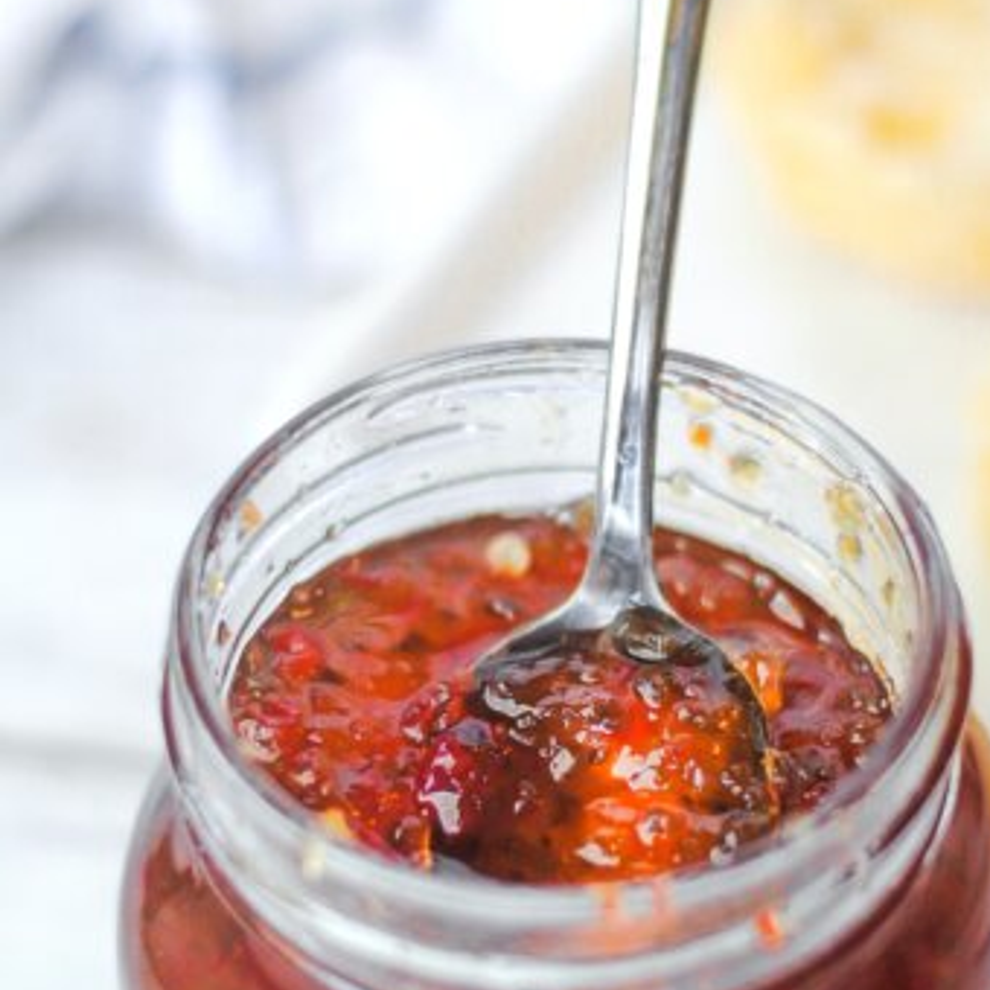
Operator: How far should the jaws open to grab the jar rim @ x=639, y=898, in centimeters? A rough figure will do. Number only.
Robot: 8
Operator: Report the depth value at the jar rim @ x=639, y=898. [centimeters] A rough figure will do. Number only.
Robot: 41
